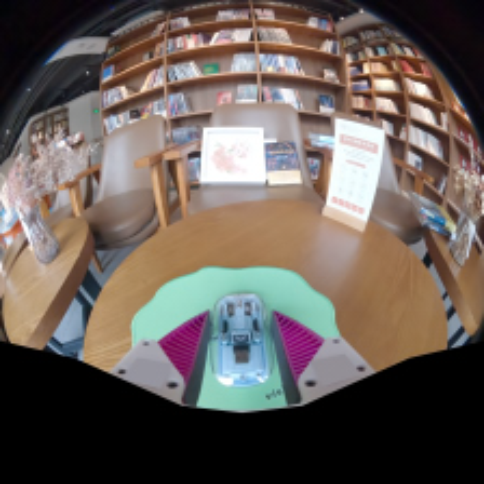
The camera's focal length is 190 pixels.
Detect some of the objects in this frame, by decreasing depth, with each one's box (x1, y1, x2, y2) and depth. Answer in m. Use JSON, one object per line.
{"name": "book", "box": [307, 158, 320, 182], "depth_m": 1.746}
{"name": "book", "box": [216, 91, 231, 106], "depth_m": 1.529}
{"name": "book", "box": [320, 95, 335, 115], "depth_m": 1.375}
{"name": "book", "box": [236, 84, 257, 104], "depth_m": 1.332}
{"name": "white framed picture", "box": [201, 127, 266, 184], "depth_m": 0.820}
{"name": "brown leather chair", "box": [188, 104, 324, 214], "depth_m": 0.811}
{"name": "book", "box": [266, 143, 302, 186], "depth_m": 0.799}
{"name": "brown leather chair", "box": [65, 117, 166, 251], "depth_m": 0.674}
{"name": "brown leather chair", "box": [331, 112, 424, 244], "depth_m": 0.635}
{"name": "white sign stand", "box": [322, 119, 385, 231], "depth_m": 0.278}
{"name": "green placemat", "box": [132, 266, 339, 411], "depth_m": 0.236}

